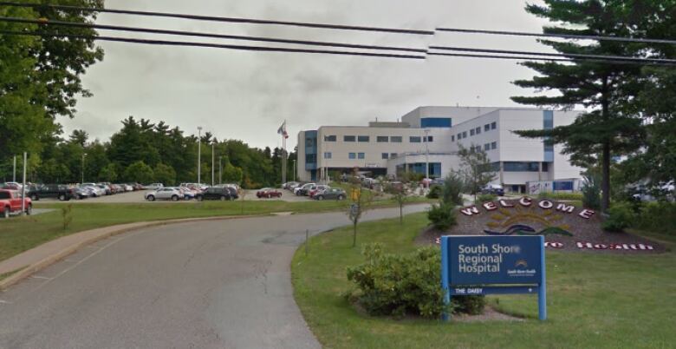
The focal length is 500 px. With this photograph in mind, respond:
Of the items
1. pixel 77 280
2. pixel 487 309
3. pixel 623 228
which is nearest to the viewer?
pixel 487 309

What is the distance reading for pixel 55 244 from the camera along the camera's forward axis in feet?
54.4

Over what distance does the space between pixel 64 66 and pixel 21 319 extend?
59.3ft

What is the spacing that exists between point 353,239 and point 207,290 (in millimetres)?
10445

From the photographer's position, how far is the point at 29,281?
438 inches

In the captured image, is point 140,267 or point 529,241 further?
point 140,267

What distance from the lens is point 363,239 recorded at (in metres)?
20.0

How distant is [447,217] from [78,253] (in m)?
13.3

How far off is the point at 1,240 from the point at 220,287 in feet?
39.0

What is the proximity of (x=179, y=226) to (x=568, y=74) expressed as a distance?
1976 cm

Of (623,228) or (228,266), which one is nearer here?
(228,266)

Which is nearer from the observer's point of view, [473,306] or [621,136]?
[473,306]

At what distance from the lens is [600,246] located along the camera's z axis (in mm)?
18344

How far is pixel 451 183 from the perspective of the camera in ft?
82.0

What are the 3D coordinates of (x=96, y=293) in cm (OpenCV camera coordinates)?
(-473, 232, 985)

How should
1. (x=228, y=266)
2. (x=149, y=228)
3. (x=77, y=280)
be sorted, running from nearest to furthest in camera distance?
1. (x=77, y=280)
2. (x=228, y=266)
3. (x=149, y=228)

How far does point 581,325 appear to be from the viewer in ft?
24.0

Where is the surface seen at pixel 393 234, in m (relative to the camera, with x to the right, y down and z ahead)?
(2.33, 2.55, 21.31)

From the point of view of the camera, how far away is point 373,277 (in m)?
7.94

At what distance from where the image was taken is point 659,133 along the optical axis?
1859 centimetres

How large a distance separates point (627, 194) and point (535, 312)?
18.9 meters

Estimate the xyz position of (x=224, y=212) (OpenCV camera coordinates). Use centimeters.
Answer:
(-818, 273, 3638)

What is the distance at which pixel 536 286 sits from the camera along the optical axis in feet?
25.4
